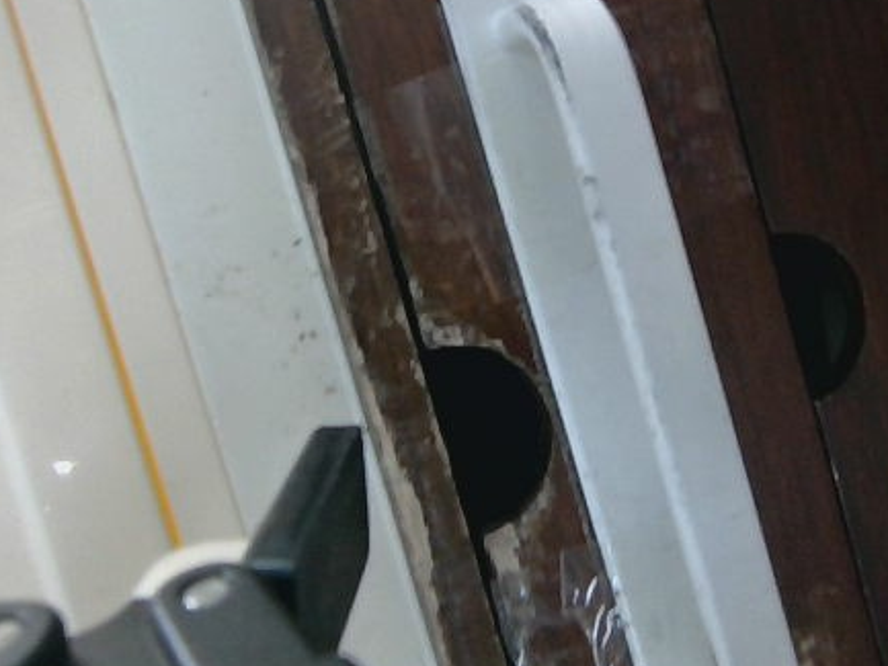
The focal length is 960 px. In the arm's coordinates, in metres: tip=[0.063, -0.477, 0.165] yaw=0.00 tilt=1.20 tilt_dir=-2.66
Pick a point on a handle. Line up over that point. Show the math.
Handle: at (540, 44)
Spot straight below the gripper: (681, 411)
Offset right in the image ≈ -0.047 m
Offset up in the image ≈ 0.048 m
Image right, in the arm's axes = (cos(yaw), sin(yaw)) = (cos(0.00), sin(0.00)) = (1.000, 0.000)
Image up, in the arm's axes = (-sin(yaw), cos(yaw)) = (0.000, 1.000)
Move = offset right × image right + offset up × image up = -0.047 × (1.000, 0.000) + 0.048 × (0.000, 1.000) = (-0.047, 0.048) m
Target = tip + move = (0.063, -0.477) + (-0.047, 0.048) = (0.016, -0.429) m
Distance to move = √((-0.047)² + 0.048²) = 0.067 m
Lined up before the move (within 0.02 m)? 0.067 ≥ 0.02, so no
